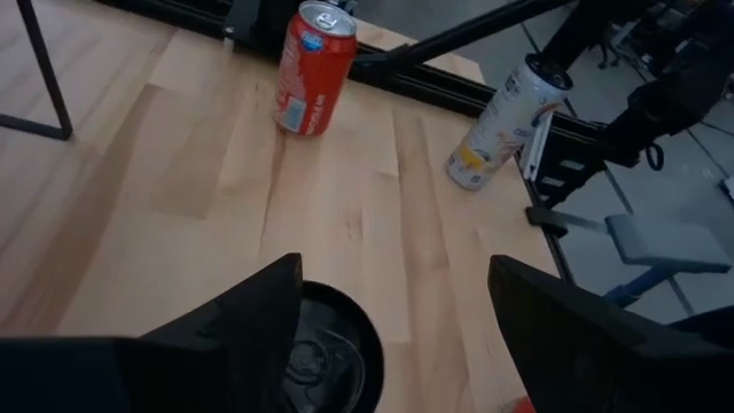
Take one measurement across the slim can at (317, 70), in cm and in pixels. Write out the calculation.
True size ≈ 6.2 cm
Endpoints: (281, 58), (344, 79)
Size in pixels = √((344 - 281)² + (79 - 58)²) = 66 px
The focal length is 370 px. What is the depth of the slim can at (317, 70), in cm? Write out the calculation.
Depth = focal length × true size / size in pixels = 370 × 6.2 / 66 = 34.8 cm
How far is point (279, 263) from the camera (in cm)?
9.7
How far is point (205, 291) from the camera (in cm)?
27.4
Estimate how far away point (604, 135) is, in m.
0.66
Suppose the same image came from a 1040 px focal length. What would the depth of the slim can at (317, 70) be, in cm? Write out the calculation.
Depth = focal length × true size / size in pixels = 1040 × 6.2 / 66 = 97.7 cm
